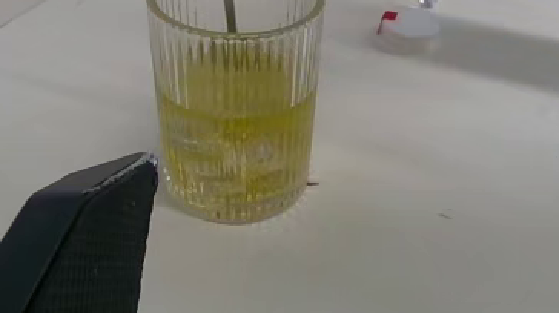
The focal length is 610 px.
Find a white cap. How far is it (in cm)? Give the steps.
Pixel: (407, 31)
Opposite edges: (378, 30), (439, 30)
Size in the image = 439 - 378 = 61 px
True size: about 4.0 cm
Distance from the camera = focal length * true size / size in the image = 610 * 4.0 / 61 = 40.0 cm
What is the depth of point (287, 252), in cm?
25.3
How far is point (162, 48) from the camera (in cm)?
22.8
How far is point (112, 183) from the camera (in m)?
0.082
